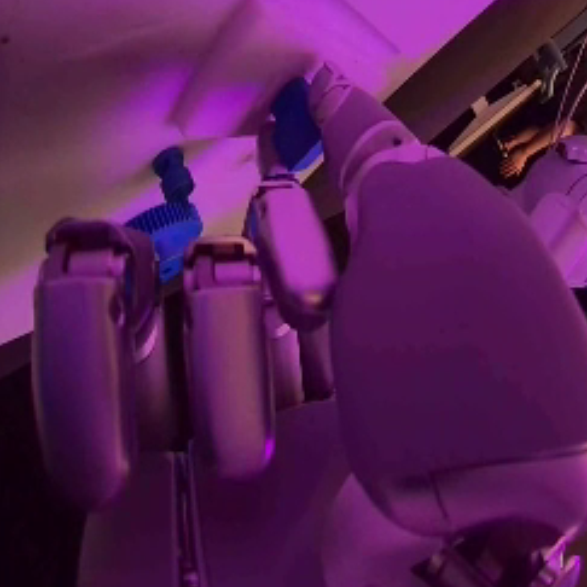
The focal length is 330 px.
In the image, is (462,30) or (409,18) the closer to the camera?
(409,18)

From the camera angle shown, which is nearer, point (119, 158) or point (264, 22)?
point (264, 22)

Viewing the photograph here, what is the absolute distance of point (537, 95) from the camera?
41.86 inches

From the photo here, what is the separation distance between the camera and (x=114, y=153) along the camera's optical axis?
107 millimetres

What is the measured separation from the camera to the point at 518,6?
0.186 meters

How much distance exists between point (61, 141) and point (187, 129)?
1.74 inches

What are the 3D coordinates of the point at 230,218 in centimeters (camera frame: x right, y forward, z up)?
(-4.9, 25.1, 4.5)

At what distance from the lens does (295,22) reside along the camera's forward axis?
92 mm

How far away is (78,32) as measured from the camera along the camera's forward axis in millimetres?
58

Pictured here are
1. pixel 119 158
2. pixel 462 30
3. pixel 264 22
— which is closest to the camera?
pixel 264 22

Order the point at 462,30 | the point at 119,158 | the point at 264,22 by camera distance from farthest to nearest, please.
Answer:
the point at 462,30
the point at 119,158
the point at 264,22

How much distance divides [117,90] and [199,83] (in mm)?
28

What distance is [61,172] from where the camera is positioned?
96 millimetres

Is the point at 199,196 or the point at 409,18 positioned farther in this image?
the point at 199,196

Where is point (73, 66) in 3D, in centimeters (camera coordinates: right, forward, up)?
(-5.9, 6.6, 4.2)

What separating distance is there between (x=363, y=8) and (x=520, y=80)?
159.1cm

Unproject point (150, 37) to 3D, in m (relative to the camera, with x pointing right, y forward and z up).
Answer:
(-0.041, 0.073, 0.053)

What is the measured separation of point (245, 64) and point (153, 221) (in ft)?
0.294

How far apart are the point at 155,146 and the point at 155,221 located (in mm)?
46

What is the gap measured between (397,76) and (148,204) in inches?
6.49

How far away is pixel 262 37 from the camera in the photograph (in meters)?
0.089

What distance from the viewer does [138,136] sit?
0.108 metres

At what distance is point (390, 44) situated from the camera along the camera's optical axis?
141 millimetres
